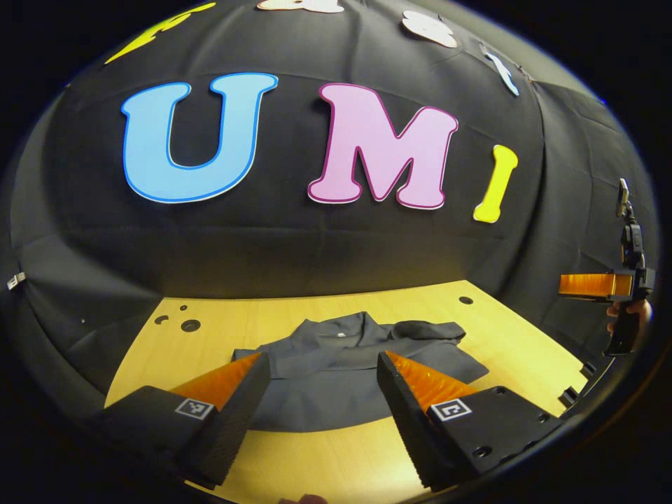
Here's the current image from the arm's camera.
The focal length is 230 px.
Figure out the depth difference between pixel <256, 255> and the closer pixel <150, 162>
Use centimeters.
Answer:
My estimate is 20.8 centimeters.
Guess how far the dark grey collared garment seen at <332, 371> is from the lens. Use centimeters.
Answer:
Maybe 35.5 centimeters.
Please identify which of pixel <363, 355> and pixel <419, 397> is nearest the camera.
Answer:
It's pixel <419, 397>.
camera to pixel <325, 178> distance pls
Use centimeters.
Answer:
The camera is 44.5 centimeters from pixel <325, 178>.
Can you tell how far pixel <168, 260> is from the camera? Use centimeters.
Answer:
The camera is 45.6 centimeters from pixel <168, 260>.
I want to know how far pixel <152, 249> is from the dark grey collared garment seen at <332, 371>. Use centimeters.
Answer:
Close to 52.2 centimeters.
